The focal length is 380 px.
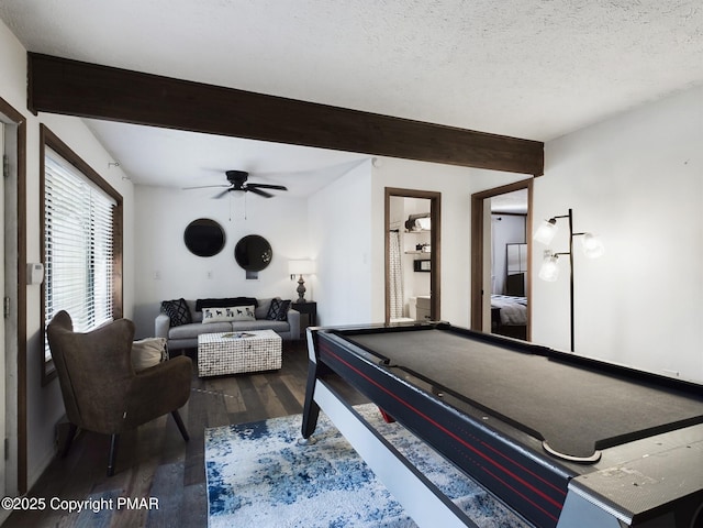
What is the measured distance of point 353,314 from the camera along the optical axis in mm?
4766

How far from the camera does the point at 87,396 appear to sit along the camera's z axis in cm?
226

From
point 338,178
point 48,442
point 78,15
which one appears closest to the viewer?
point 78,15

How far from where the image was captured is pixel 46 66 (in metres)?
2.14

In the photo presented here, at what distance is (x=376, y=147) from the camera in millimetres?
2963

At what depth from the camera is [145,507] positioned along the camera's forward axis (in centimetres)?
192

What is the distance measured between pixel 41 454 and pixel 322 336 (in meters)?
1.80

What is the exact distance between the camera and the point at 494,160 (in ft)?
11.2

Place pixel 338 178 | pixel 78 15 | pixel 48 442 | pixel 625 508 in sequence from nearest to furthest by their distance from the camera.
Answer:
pixel 625 508
pixel 78 15
pixel 48 442
pixel 338 178

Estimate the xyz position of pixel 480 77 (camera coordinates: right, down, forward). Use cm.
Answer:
(82, -118, 239)

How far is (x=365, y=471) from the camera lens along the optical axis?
224 centimetres

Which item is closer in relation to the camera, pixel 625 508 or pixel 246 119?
pixel 625 508

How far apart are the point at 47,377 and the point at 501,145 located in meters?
3.90

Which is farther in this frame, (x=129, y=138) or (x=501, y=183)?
(x=501, y=183)

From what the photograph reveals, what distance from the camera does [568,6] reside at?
5.61ft

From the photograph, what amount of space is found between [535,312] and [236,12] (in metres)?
3.51

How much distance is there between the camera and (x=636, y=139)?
9.34 ft

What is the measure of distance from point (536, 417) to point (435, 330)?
1.62 metres

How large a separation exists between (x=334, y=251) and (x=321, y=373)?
2915 millimetres

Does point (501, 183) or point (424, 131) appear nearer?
point (424, 131)

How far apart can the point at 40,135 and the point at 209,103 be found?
3.26 ft

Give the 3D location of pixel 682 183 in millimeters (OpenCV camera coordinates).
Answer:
(2259, -551, 2572)

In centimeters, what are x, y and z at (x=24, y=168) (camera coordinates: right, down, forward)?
(-174, -51, 201)
